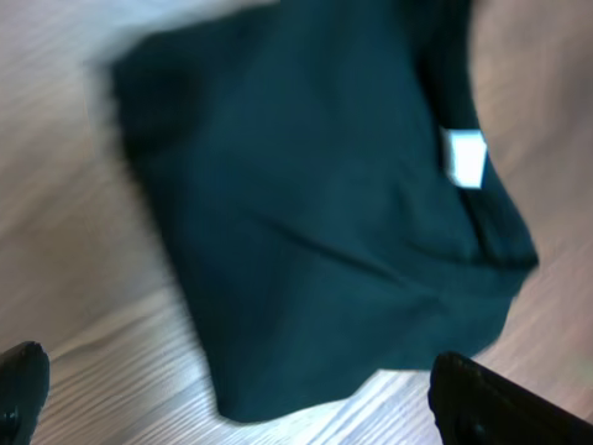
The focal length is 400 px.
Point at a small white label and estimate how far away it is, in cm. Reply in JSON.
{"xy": [465, 144], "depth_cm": 27.6}
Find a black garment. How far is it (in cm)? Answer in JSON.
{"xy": [352, 265], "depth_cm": 27.6}
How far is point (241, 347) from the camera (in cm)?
27.2
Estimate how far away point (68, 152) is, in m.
0.222
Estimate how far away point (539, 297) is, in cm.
32.8
